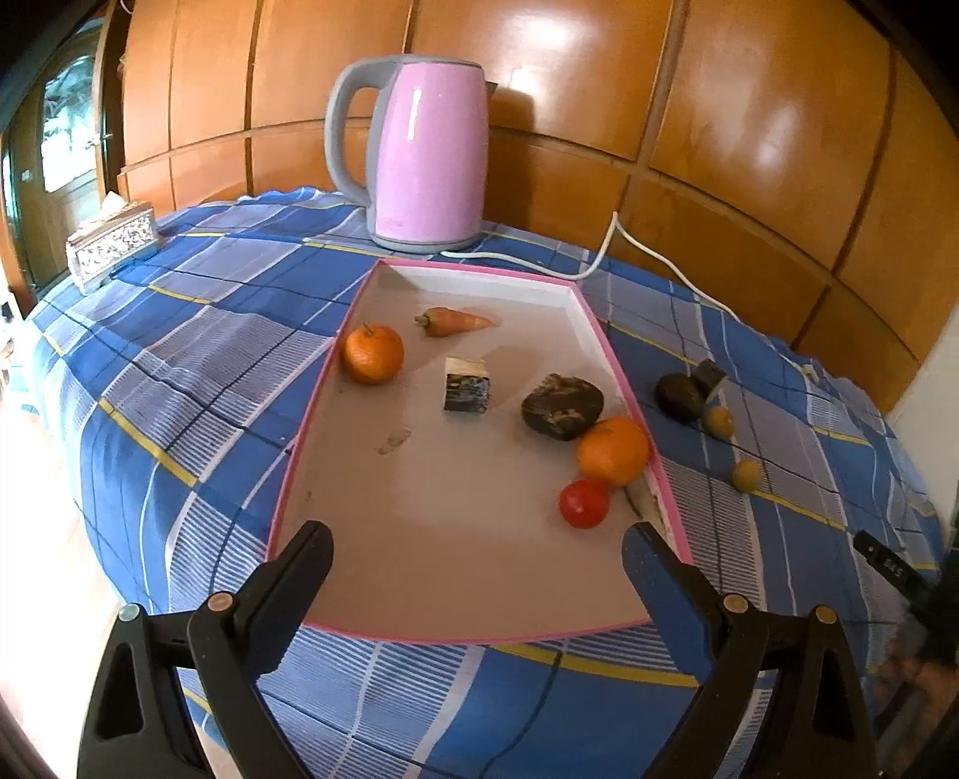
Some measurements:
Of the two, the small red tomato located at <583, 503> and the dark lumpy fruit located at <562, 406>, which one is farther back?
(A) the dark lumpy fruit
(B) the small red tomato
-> A
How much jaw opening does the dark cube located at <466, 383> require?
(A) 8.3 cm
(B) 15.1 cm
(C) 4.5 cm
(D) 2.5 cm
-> D
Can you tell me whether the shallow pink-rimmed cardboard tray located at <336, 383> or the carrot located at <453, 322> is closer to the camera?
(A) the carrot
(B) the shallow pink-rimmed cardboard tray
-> B
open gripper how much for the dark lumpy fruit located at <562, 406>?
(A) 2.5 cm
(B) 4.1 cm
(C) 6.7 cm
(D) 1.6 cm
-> B
